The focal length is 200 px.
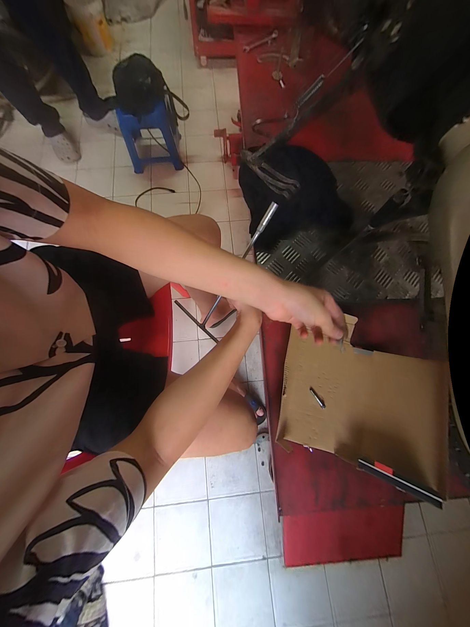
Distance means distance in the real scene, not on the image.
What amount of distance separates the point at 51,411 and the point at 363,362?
1.603 feet

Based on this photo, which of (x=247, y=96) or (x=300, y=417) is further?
(x=247, y=96)

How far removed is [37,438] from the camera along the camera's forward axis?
0.597ft

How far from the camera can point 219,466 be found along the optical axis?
0.783 metres

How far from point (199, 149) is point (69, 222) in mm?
1214

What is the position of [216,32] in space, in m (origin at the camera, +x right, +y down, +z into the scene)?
(-0.098, -1.500, 1.092)

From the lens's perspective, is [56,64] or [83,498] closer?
[83,498]

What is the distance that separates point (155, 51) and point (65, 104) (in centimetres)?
64.6

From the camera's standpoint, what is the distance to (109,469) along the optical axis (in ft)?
0.722

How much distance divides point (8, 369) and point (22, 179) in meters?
0.189

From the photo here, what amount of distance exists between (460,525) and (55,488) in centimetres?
117.1

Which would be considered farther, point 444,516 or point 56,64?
point 56,64

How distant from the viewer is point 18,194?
0.591 ft

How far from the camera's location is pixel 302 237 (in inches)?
19.67

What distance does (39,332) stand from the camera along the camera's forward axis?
0.802 feet

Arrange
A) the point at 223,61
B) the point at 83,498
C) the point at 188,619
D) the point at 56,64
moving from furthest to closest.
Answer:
the point at 223,61 → the point at 56,64 → the point at 188,619 → the point at 83,498

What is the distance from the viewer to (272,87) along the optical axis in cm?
59.8

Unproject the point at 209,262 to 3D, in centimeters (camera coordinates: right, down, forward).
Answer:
(-3.3, -6.7, 26.8)

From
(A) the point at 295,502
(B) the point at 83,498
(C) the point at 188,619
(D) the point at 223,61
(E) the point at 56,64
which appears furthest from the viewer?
(D) the point at 223,61

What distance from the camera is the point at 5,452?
168 mm

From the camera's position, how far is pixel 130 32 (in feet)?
4.345

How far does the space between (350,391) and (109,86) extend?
6.375 ft

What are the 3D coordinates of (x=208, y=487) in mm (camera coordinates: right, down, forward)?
(-97, 641, 754)
